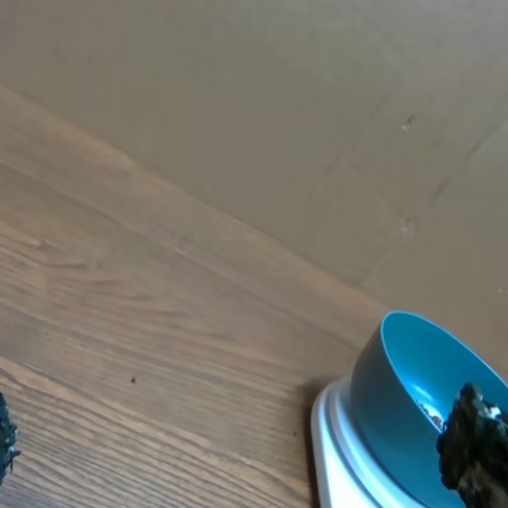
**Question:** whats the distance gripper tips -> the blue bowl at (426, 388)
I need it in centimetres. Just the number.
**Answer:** 38.5

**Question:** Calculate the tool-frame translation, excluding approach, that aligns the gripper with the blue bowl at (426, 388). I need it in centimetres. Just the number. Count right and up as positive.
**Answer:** [17.7, -22.6]

